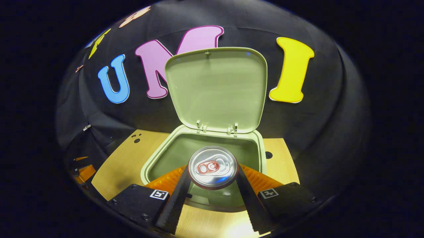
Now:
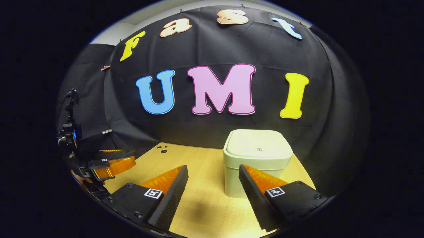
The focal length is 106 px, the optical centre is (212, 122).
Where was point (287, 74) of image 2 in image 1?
[278, 38]
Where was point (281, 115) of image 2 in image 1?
[270, 97]
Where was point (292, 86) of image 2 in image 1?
[289, 55]
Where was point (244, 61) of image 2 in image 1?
[206, 23]
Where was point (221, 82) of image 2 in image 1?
[173, 54]
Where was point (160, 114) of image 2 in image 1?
[121, 102]
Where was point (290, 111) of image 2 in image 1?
[285, 92]
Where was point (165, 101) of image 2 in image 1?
[122, 88]
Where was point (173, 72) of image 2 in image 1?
[123, 56]
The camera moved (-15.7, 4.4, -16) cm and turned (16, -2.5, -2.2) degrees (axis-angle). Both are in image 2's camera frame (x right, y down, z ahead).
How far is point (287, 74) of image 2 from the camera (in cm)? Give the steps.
In image 1: (278, 38)
Lens distortion: too large to triangulate
Depth ~ 39.1 cm
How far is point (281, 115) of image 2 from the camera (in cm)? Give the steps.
In image 1: (270, 97)
Lens distortion: too large to triangulate
Depth ~ 51.1 cm
